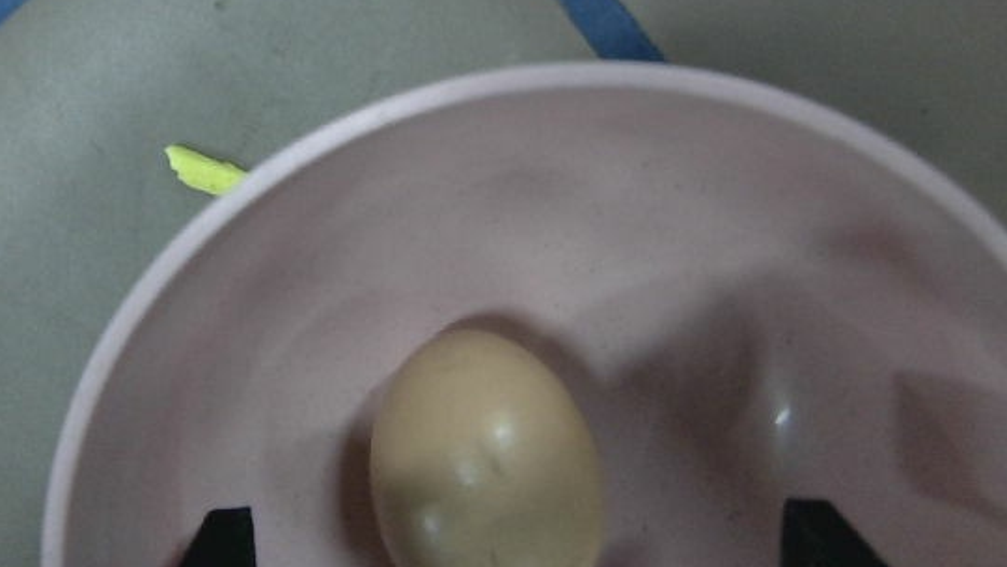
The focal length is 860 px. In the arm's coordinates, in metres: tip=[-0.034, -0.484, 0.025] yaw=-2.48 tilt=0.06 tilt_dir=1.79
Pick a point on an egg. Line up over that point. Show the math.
Egg: at (487, 504)
Going straight down, the gripper lands at: (511, 526)
Error right in the picture ≈ -0.005 m
Error up in the picture ≈ 0.009 m
Picture right, in the arm's axes = (cos(yaw), sin(yaw)) = (cos(-2.48), sin(-2.48)) = (-0.789, -0.614)
Picture up, in the arm's axes = (-sin(yaw), cos(yaw)) = (0.614, -0.789)
Move = error right · picture right + error up · picture up = -0.005 · (-0.789, -0.614) + 0.009 · (0.614, -0.789) = (0.009, -0.004) m
New position = tip + move = (-0.034, -0.484) + (0.009, -0.004) = (-0.025, -0.488) m
Length of the move = √(0.009² + (-0.004)²) = 0.010 m
Already lined up (within 0.02 m)? 0.010 < 0.02, so yes
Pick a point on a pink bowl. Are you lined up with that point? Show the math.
Pink bowl: at (683, 273)
Going straight down, the gripper lands at: (511, 526)
Error right in the picture ≈ 0.035 m
Error up in the picture ≈ 0.044 m
Picture right, in the arm's axes = (cos(yaw), sin(yaw)) = (cos(-2.48), sin(-2.48)) = (-0.789, -0.614)
Picture up, in the arm's axes = (-sin(yaw), cos(yaw)) = (0.614, -0.789)
Move = error right · picture right + error up · picture up = 0.035 · (-0.789, -0.614) + 0.044 · (0.614, -0.789) = (-0.001, -0.056) m
New position = tip + move = (-0.034, -0.484) + (-0.001, -0.056) = (-0.035, -0.540) m
Length of the move = √((-0.001)² + (-0.056)²) = 0.056 m
Lined up (within 0.02 m)? 0.056 ≥ 0.02, so no
